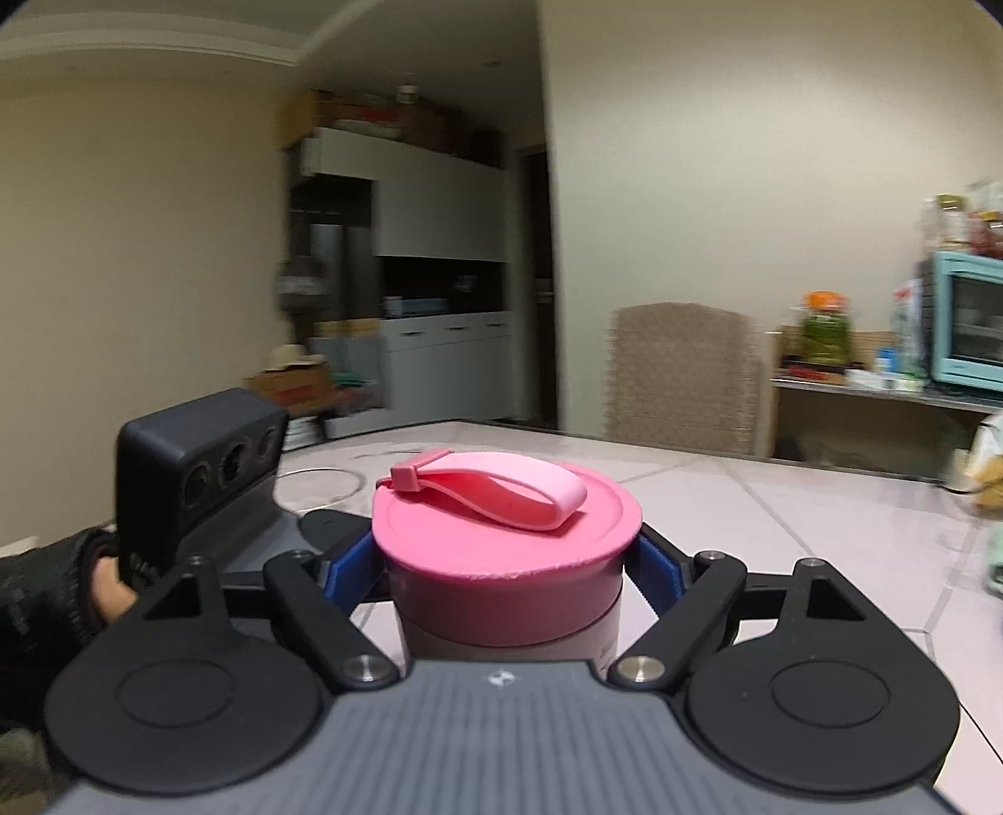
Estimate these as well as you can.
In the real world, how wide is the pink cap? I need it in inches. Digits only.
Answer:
2.6
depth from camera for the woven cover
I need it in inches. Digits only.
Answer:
46.8
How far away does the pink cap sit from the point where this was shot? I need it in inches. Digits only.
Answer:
4.8
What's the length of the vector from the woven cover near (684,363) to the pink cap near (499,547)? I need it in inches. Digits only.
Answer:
46.8
